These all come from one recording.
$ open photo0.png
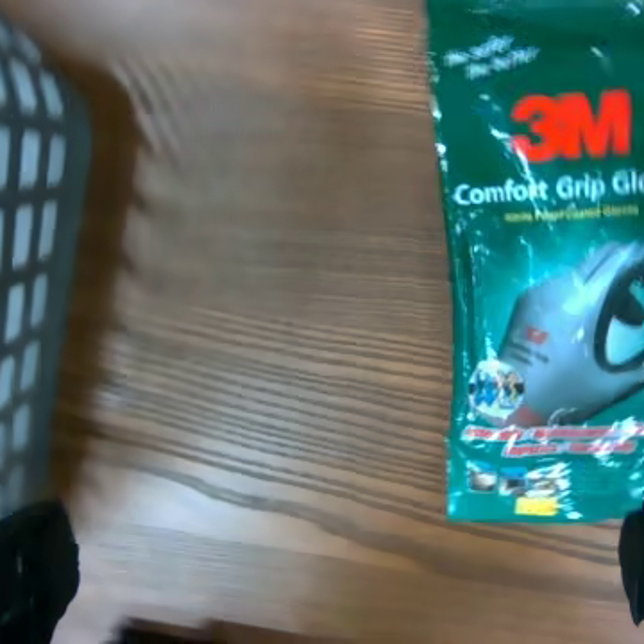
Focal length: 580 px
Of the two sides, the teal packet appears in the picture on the right.
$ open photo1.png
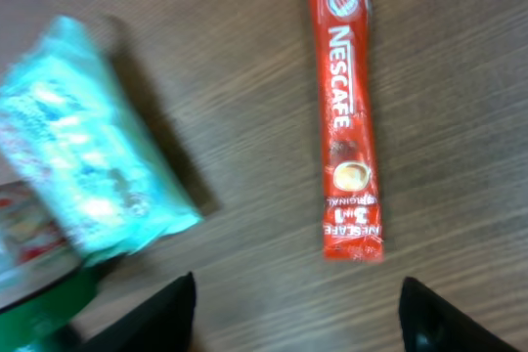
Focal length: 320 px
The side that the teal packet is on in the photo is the left.
